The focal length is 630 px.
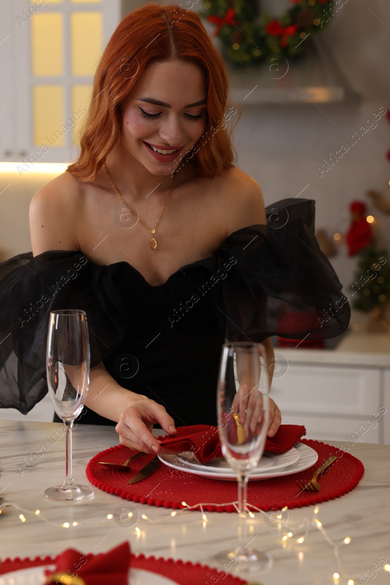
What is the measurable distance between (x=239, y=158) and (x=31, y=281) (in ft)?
6.12

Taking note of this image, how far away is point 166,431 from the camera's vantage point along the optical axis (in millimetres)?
894

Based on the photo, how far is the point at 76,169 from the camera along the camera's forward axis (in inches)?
53.7

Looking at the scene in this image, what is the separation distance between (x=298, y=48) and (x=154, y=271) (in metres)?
1.62

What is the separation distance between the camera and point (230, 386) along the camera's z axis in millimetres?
614

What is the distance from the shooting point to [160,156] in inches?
48.7

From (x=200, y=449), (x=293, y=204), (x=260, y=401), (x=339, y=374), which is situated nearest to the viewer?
(x=260, y=401)

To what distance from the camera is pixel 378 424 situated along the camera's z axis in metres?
2.28

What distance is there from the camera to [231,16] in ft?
8.54

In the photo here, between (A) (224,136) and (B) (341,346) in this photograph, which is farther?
(B) (341,346)

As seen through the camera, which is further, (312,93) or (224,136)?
(312,93)

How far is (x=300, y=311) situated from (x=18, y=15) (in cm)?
200

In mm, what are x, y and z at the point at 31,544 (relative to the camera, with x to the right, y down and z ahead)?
(-171, 264, 658)

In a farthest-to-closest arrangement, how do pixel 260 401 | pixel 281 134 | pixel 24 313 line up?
pixel 281 134
pixel 24 313
pixel 260 401

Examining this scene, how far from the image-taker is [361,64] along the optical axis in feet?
8.86

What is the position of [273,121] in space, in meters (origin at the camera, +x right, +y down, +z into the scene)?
(0.35, -0.77, 2.81)

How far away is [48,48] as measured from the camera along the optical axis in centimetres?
255

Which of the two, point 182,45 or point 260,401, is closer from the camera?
point 260,401

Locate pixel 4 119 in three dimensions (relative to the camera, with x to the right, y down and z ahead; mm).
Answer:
(-793, -718, 2608)

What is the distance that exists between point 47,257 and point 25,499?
543mm

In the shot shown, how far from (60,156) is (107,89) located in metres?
1.37

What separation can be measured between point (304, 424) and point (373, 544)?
66.8 inches

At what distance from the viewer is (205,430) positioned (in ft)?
2.97
